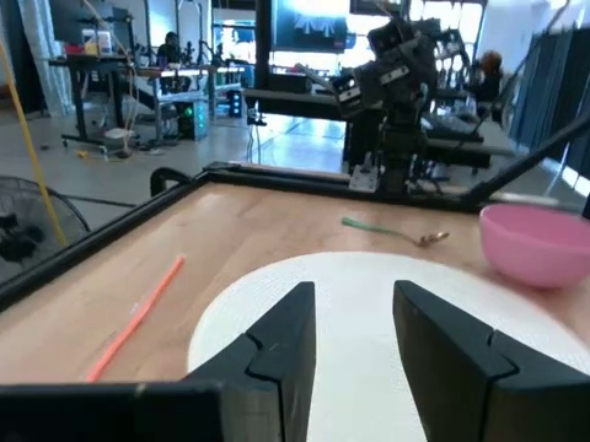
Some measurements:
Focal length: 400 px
Looking through the camera, the spot at 230,117 is about 5.99 meters away.
The camera sees the spot at 246,251 at a depth of 0.53 meters.
Of the spot at 63,102 and the spot at 550,314, the camera is farther from the spot at 63,102.
